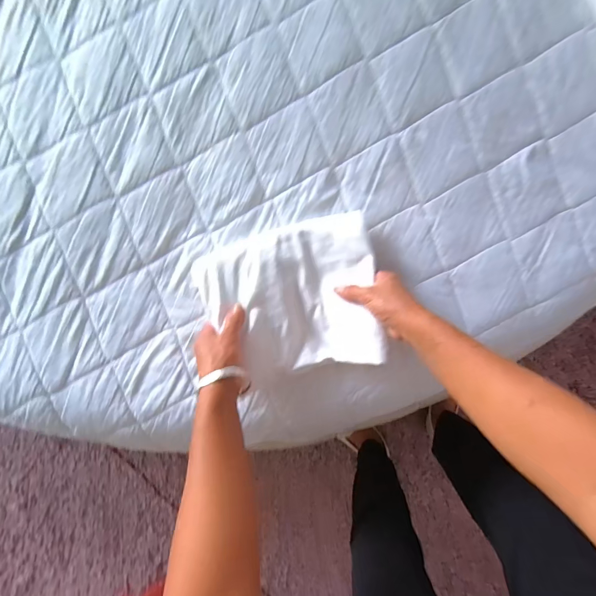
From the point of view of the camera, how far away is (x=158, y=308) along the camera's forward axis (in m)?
0.55

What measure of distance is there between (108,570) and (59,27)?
132.2 centimetres

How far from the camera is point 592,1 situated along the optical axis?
1.673 ft

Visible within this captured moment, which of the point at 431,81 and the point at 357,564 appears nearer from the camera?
the point at 431,81

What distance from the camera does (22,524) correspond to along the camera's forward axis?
107.2 centimetres

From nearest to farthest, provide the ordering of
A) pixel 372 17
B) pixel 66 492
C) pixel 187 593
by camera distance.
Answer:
pixel 187 593 < pixel 372 17 < pixel 66 492

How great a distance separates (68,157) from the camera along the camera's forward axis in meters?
0.53

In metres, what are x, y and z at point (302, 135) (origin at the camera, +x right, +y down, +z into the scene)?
(0.006, -0.233, 0.530)

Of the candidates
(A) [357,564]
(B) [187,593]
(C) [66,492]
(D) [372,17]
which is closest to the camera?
(B) [187,593]

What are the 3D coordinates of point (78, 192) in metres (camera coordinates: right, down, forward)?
(-0.313, -0.150, 0.529)

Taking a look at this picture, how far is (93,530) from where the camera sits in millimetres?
1077

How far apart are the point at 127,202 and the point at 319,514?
0.99m

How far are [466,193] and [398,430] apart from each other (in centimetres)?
74.8

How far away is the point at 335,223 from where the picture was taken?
0.52 meters

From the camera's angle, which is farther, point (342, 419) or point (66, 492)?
point (66, 492)

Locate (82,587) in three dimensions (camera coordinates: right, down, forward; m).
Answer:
(-0.629, 0.843, 1.083)

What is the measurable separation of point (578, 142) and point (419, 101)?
23.7 centimetres

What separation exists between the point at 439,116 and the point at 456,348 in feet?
1.12

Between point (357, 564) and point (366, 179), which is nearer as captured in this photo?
point (366, 179)

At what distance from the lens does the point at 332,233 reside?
51.2 centimetres

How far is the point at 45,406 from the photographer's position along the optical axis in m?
0.55

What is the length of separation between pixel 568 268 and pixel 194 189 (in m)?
0.56

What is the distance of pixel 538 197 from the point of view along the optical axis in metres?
0.54
